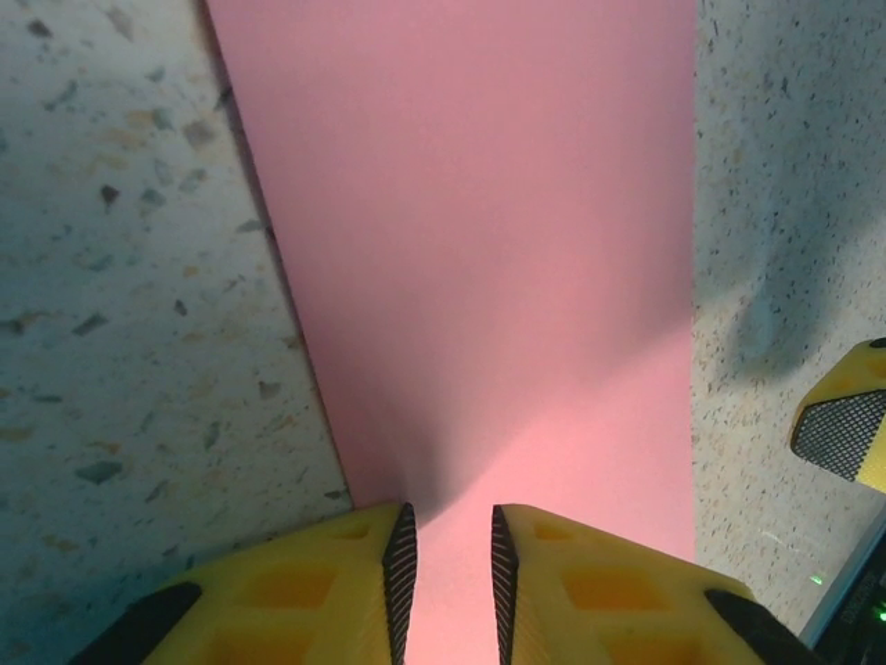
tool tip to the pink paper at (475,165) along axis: 21 mm
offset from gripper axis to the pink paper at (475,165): 4 mm right, 57 mm up
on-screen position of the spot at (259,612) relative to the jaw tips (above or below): below
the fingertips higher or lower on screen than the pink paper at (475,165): lower
